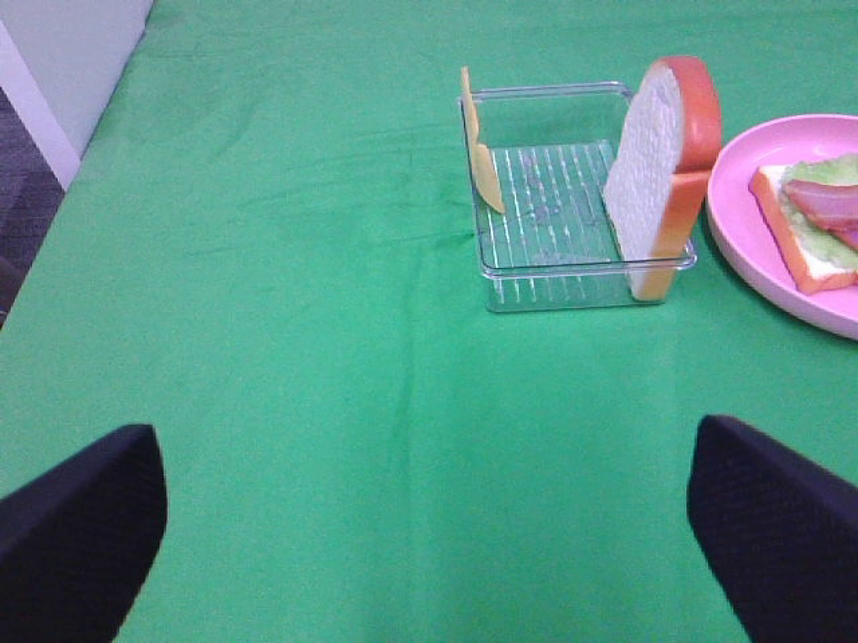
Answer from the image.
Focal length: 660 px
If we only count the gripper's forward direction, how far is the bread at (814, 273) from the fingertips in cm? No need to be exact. 30 cm
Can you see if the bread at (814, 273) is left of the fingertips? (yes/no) no
